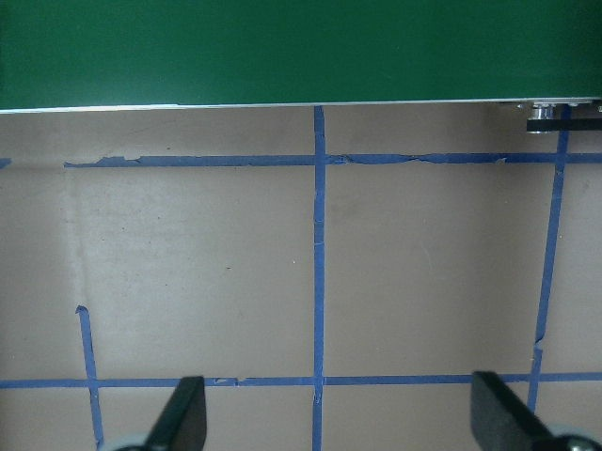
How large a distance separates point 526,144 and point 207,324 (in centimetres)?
37.1

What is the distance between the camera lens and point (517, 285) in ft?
1.50

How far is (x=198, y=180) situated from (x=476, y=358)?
0.35 metres

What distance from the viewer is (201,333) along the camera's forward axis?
46.5 cm

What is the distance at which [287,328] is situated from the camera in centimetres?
46.5

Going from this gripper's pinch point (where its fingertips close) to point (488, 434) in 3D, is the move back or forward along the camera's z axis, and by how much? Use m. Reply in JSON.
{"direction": "back", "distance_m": 0.029}

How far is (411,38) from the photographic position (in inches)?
13.38

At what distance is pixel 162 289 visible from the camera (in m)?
0.45

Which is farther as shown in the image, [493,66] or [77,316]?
[77,316]

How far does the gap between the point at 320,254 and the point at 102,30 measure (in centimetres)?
27.4

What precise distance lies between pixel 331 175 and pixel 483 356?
0.850 feet

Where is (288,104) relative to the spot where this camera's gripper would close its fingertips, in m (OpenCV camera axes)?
(-0.023, -0.153, 0.187)

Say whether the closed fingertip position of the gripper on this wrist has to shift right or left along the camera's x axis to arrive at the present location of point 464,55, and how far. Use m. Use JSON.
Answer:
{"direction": "right", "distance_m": 0.114}

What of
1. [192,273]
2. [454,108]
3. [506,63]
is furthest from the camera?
[192,273]

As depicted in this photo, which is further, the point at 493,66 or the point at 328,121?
the point at 328,121

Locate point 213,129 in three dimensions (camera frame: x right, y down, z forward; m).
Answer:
(-0.086, -0.093, 0.420)

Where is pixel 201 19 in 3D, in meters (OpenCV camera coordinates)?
(-0.078, -0.159, 0.336)

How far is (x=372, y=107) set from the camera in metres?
0.42

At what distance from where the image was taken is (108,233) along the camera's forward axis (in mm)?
440

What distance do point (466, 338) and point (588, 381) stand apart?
0.499 ft

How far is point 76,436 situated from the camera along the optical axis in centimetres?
48.9

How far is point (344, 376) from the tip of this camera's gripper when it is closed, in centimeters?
33.7

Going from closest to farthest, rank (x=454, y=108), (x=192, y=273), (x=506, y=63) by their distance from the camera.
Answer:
(x=506, y=63), (x=454, y=108), (x=192, y=273)

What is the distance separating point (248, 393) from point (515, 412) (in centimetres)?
40.5

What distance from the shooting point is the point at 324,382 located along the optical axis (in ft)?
1.57

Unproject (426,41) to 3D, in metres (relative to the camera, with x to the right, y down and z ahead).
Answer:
(0.096, -0.143, 0.340)

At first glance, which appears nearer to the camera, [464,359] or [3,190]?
[3,190]
